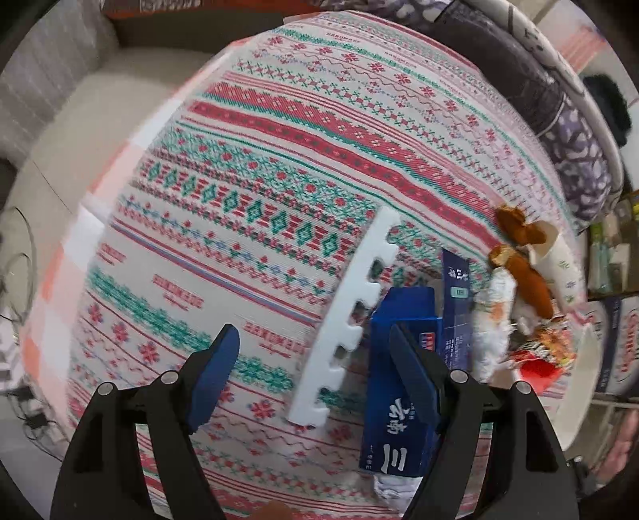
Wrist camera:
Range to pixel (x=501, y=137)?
19.6 centimetres
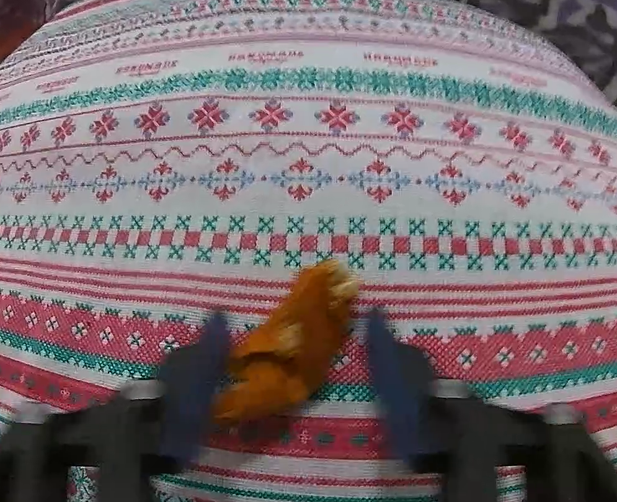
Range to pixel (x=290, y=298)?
11.1 centimetres
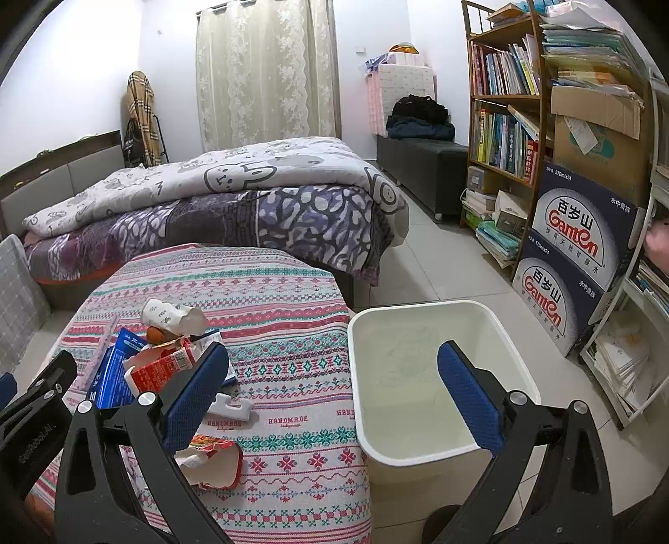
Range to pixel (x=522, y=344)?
57.4 centimetres
